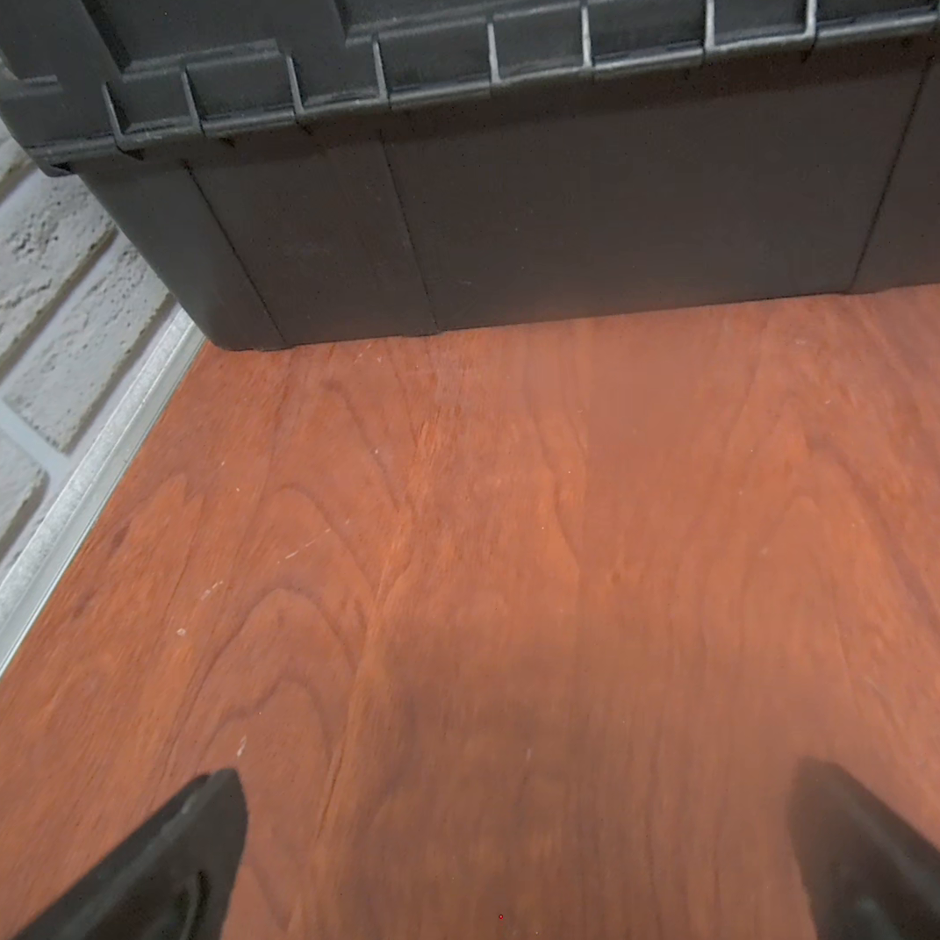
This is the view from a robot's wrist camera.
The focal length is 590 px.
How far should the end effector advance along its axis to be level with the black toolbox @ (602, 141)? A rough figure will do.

15 centimetres

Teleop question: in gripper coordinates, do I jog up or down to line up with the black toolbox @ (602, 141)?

up

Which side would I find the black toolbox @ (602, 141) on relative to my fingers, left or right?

right

